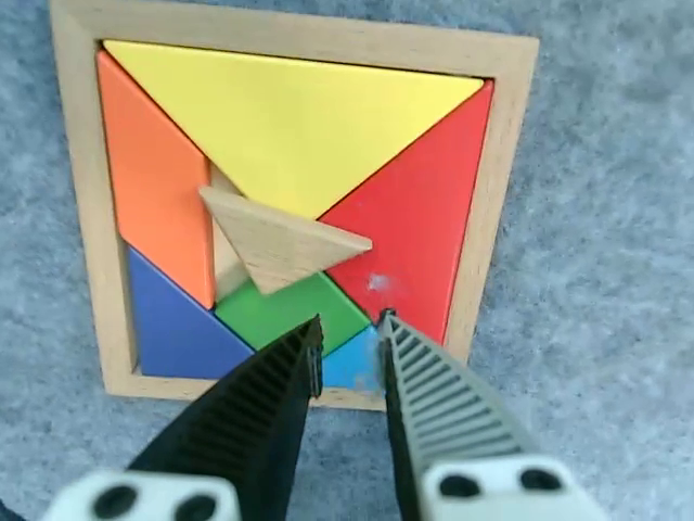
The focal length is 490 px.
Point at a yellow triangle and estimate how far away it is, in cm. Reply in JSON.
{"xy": [297, 130], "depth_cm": 13.3}
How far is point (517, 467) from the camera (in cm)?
7.8
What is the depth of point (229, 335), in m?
0.158
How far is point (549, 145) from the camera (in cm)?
14.7
